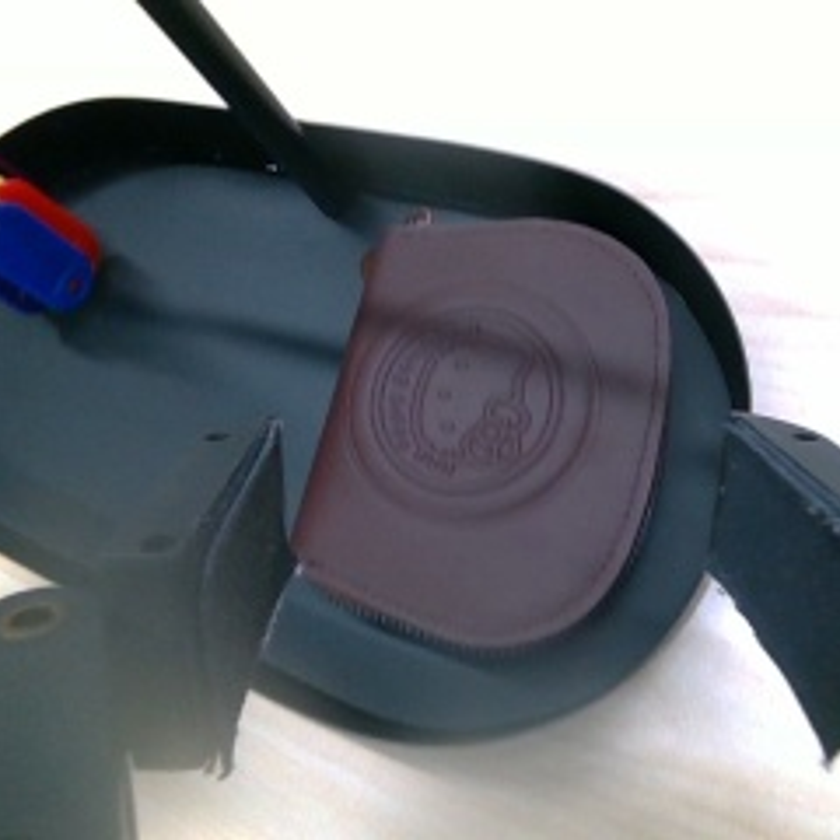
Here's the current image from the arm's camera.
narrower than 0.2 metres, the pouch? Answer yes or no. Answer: Yes
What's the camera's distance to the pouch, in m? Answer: 0.184 metres
